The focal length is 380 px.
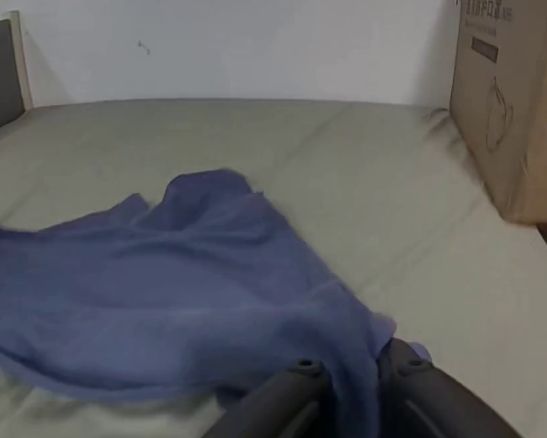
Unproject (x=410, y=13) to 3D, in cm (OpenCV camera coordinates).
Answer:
(34.6, -54.8, 85.5)

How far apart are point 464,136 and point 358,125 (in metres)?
0.245

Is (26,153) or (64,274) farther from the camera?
(26,153)

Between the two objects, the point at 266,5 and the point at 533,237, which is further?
the point at 266,5

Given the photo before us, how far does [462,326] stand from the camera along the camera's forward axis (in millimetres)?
324

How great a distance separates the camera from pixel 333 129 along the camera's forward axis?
0.808m

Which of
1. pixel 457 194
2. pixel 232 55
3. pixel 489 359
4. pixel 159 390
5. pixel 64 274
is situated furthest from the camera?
pixel 232 55

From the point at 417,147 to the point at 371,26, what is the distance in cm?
42.6

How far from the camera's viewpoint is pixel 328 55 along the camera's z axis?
3.204 feet

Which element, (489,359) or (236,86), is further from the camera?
(236,86)

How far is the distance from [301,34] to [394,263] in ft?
2.582

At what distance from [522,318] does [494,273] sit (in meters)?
0.074

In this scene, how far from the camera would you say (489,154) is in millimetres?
561

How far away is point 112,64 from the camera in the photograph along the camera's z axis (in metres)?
1.149

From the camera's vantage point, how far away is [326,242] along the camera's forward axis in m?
0.459

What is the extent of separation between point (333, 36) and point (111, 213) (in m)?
0.761

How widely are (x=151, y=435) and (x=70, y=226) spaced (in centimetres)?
33.6

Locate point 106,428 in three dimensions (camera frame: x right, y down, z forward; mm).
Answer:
(-136, 160, 252)

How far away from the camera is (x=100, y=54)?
114.1cm

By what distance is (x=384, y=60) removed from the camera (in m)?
0.942

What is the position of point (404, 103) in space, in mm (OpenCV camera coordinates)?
(366, -328, 989)

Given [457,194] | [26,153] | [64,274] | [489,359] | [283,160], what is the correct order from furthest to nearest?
[26,153], [283,160], [457,194], [64,274], [489,359]

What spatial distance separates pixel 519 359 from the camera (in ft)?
0.916
